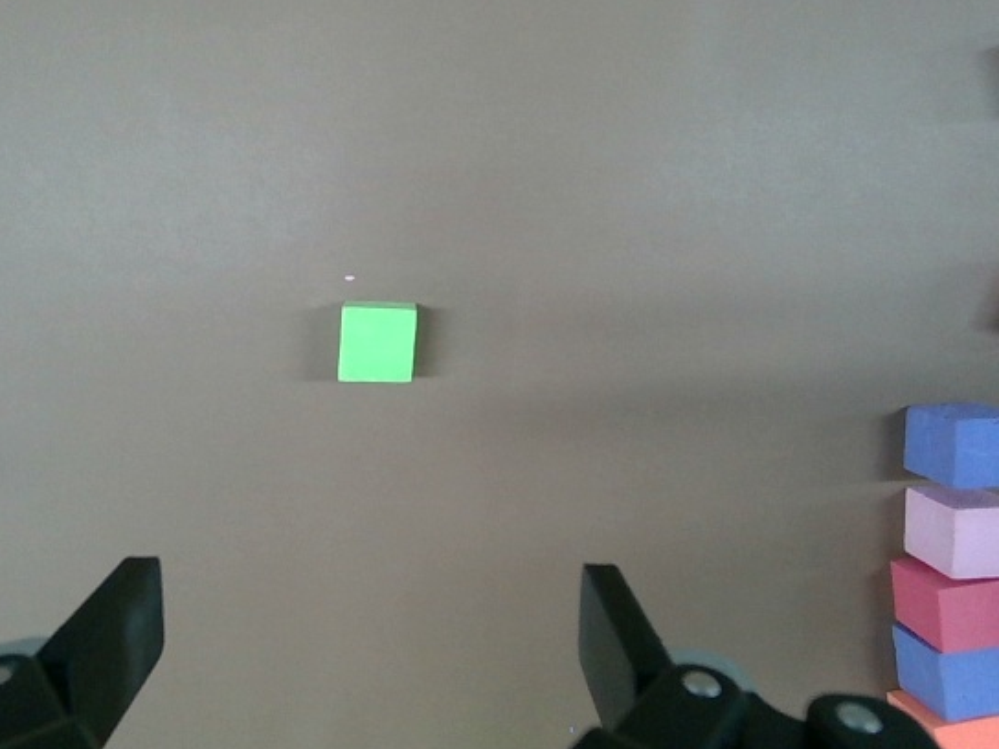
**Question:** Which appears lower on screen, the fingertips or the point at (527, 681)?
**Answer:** The point at (527, 681).

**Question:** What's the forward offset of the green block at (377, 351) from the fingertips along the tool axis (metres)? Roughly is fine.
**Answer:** Roughly 0.41 m.

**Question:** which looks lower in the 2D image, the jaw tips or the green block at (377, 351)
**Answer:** The jaw tips.

